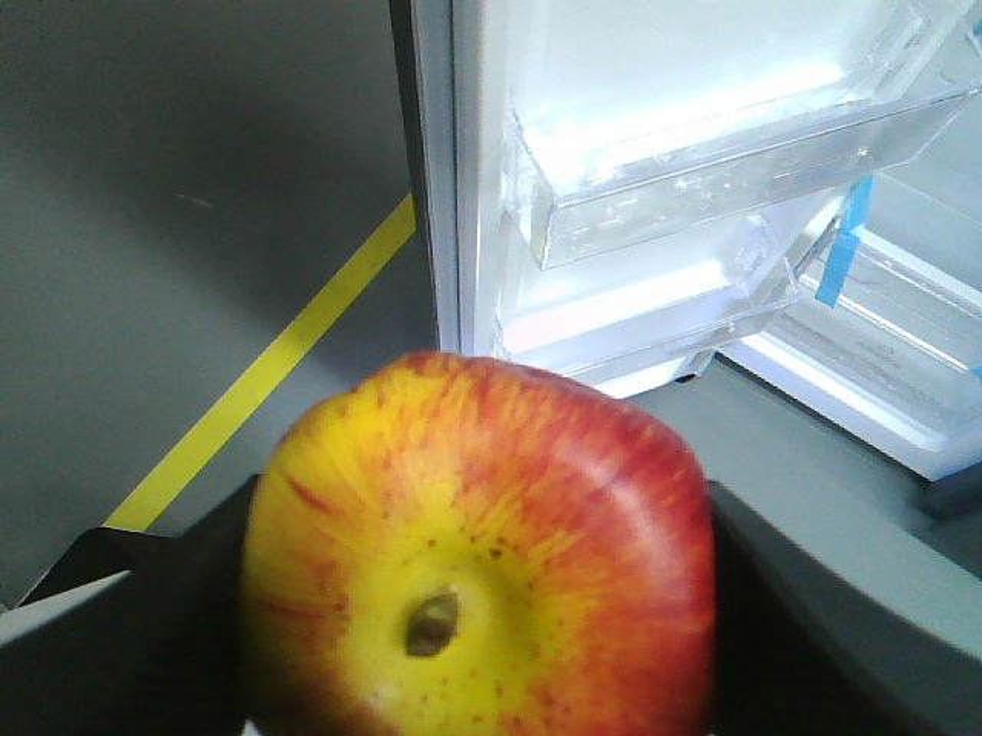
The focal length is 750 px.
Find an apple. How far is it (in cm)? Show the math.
Pixel: (479, 548)
Edge pixels: (244, 544), (711, 544)
Size in the image = 711 - 244 = 467 px
Actual size ~ 6.1 cm
Depth = focal length * actual size / size in the image = 750 * 6.1 / 467 = 9.8 cm
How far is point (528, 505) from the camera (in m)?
0.095
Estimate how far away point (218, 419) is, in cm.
114.2
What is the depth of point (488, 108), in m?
0.399
